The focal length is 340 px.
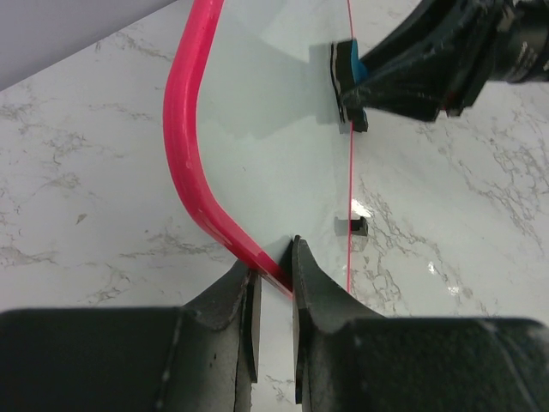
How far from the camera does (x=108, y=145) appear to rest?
36.0 centimetres

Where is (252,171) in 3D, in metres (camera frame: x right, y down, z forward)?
(-0.009, -0.012, 0.110)

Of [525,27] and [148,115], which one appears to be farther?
[148,115]

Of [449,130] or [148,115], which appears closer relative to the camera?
[148,115]

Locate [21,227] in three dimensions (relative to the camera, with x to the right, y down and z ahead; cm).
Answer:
(-24.0, 1.9, 30.9)

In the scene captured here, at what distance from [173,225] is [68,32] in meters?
0.265

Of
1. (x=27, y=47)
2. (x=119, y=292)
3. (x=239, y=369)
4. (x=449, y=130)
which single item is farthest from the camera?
(x=449, y=130)

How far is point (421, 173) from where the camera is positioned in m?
0.439

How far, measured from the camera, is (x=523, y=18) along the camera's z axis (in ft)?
0.760

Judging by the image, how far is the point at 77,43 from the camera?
0.403m

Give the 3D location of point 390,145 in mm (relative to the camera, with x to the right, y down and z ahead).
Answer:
(148, -82, 447)

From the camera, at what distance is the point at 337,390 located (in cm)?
5.0

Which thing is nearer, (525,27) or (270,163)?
(270,163)

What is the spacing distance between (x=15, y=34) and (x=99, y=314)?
17.52 inches

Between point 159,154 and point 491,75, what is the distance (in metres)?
0.318

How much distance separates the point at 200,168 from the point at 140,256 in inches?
10.95

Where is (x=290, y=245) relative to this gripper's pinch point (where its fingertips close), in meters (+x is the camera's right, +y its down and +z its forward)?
(0.006, -0.002, -0.007)

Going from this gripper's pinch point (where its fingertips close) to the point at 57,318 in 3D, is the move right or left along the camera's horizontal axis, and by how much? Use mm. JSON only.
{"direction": "left", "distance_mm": 21}

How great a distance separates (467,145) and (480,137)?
3.4 cm

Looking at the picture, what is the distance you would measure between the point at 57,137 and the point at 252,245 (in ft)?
1.141

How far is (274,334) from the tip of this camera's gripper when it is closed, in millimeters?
199

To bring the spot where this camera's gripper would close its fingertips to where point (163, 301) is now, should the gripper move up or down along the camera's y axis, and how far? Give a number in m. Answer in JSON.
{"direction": "down", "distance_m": 0.069}

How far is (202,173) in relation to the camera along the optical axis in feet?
0.247

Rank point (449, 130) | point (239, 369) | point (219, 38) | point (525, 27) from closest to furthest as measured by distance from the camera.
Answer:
point (239, 369)
point (219, 38)
point (525, 27)
point (449, 130)

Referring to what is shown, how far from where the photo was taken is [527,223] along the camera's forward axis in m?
0.446

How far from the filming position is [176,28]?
0.448m

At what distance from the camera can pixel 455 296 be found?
1.238 ft
